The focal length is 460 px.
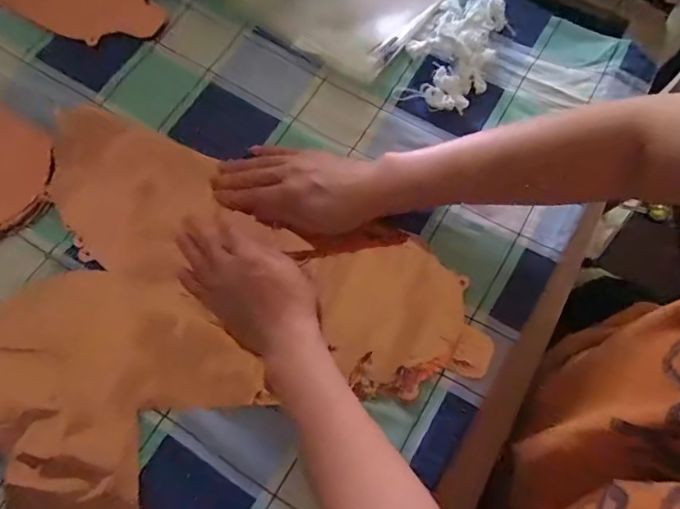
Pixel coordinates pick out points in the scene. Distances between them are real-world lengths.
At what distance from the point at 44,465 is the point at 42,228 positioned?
20.2cm

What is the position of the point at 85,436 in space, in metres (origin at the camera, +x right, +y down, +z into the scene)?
(-0.205, 0.146, 0.367)

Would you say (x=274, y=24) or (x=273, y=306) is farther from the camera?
(x=274, y=24)

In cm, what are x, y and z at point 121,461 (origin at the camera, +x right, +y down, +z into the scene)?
(-17.5, 16.5, 36.5)

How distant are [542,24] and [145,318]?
20.05 inches

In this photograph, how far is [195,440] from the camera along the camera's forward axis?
0.37 m

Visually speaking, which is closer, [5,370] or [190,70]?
[5,370]

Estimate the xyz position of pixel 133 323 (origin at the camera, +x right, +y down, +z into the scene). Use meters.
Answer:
(-0.179, 0.060, 0.396)

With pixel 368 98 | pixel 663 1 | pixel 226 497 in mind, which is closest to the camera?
pixel 226 497

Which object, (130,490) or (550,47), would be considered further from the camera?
(550,47)

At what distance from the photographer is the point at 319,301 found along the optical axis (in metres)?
0.41

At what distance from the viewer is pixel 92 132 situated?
42.9 cm

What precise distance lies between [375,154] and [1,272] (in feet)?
1.17

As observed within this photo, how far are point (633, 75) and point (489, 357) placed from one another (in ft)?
1.09

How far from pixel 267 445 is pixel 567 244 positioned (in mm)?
314

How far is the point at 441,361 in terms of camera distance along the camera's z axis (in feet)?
1.28

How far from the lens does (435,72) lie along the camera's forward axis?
0.47 metres

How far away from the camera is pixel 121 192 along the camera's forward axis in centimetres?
42.6

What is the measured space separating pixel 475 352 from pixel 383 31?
338 mm

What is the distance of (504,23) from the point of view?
19.52 inches

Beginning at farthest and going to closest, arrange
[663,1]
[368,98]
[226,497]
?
1. [663,1]
2. [368,98]
3. [226,497]

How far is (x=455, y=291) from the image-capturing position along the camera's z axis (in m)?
0.41

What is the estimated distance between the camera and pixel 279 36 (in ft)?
1.60
